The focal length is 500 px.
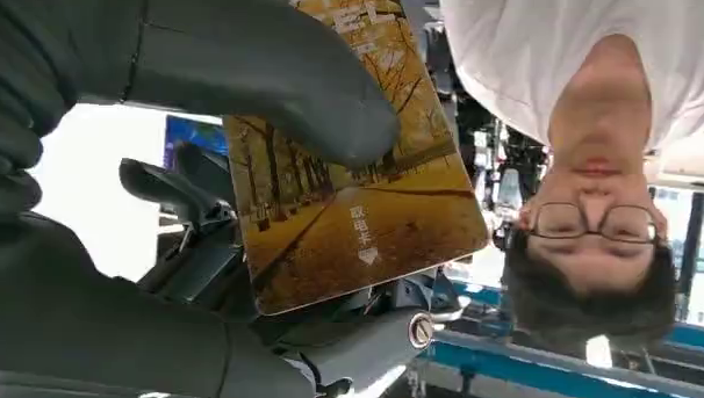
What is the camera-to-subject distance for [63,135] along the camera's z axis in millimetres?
3389

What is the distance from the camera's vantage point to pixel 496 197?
4328 mm

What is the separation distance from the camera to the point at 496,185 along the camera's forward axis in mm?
4355

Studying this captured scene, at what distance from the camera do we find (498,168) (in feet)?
14.43
